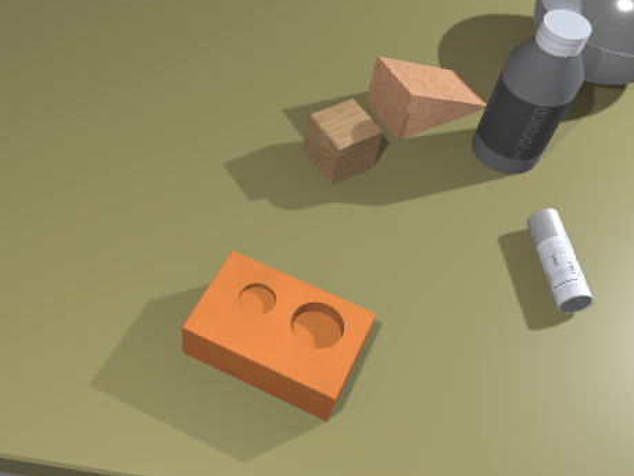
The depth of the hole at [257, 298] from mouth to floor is 4 mm.
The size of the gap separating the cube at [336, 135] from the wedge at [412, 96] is 34 mm.
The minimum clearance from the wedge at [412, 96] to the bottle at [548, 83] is 16 mm.
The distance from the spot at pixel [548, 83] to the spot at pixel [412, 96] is 89 mm.
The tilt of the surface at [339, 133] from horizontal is 1 degree.
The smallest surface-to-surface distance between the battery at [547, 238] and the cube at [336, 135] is 113 mm.
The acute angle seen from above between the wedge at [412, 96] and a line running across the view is 30 degrees.
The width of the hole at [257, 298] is 22 mm.
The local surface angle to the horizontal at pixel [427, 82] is 26 degrees.
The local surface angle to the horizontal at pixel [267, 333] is 0 degrees.
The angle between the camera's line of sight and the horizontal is 51 degrees.
